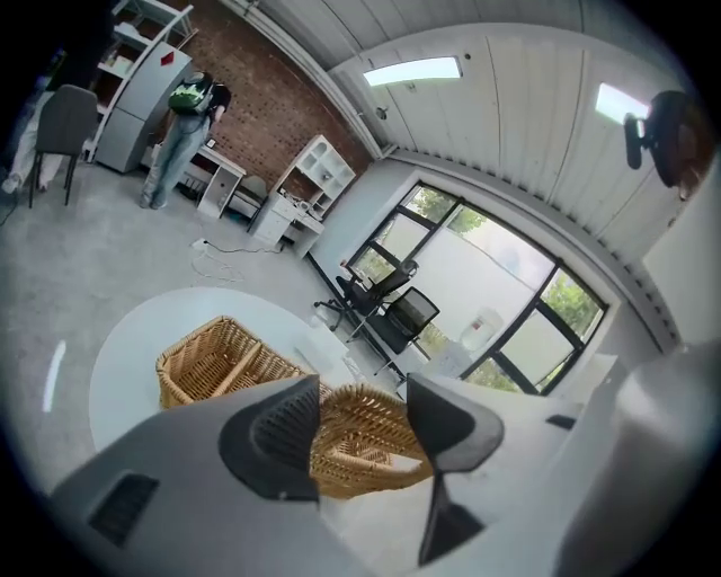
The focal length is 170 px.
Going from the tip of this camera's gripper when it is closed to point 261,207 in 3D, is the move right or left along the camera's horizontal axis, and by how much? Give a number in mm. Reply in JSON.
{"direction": "left", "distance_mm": 1554}

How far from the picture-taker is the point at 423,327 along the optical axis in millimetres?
1850

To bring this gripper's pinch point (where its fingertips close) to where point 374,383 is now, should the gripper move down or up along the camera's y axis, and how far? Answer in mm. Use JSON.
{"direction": "down", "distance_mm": 882}

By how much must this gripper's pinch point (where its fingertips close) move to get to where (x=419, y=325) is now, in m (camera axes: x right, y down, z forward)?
(0.635, 0.340, 1.751)

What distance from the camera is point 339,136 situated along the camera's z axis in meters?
2.411

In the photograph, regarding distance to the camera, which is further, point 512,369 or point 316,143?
point 316,143

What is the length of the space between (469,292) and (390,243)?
149.5 cm

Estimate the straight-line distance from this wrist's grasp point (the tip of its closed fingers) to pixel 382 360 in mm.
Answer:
2173

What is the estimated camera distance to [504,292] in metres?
1.829

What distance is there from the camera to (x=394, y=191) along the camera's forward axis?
104.39 inches

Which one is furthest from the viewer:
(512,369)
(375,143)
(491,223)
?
(375,143)

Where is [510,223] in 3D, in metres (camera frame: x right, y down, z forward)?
(2.058, -0.932, 1.842)

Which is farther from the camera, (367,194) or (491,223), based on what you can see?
(367,194)

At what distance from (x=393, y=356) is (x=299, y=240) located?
269.2 centimetres

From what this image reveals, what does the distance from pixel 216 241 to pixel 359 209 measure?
2330 millimetres

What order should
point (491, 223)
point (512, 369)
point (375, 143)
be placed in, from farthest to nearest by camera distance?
1. point (375, 143)
2. point (491, 223)
3. point (512, 369)

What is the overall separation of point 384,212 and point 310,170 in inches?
56.39

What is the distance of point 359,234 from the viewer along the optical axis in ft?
9.285

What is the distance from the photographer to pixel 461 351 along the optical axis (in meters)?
1.445

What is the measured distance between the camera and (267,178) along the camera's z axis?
7.433ft

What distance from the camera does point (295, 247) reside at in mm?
3155

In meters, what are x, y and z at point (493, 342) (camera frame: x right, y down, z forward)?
(1.584, 0.624, 1.721)

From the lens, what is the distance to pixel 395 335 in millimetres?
1749

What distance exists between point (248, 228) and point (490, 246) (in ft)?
11.631

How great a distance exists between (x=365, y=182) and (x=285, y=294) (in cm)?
271.6

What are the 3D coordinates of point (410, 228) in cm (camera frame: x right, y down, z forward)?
(80.4, -105.3, 272.5)

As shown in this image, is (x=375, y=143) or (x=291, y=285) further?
(x=375, y=143)
